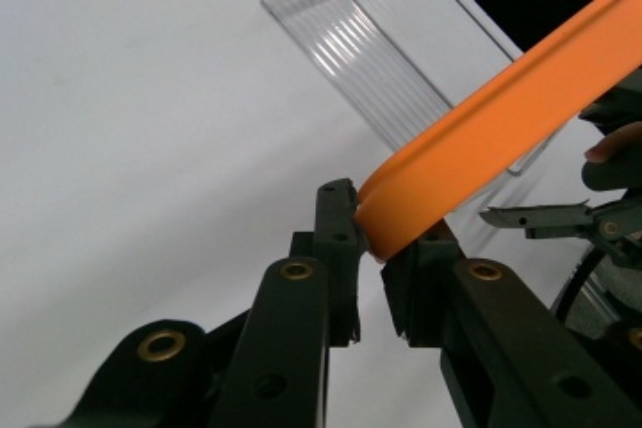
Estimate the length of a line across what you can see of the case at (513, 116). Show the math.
Physical span: about 1.8 cm
Opposite edges: (488, 83), (536, 145)
Span in pixels = sqrt((536 - 488)^2 + (145 - 83)^2) = 78 px
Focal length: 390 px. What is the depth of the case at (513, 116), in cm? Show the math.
Distance from the camera = focal length * physical span / span in pixels = 390 * 1.8 / 78 = 9.0 cm
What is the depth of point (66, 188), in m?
0.230
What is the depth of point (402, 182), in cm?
8.6
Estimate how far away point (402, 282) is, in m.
0.090
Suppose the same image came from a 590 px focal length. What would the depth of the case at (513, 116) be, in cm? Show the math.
Distance from the camera = focal length * physical span / span in pixels = 590 * 1.8 / 78 = 13.6 cm
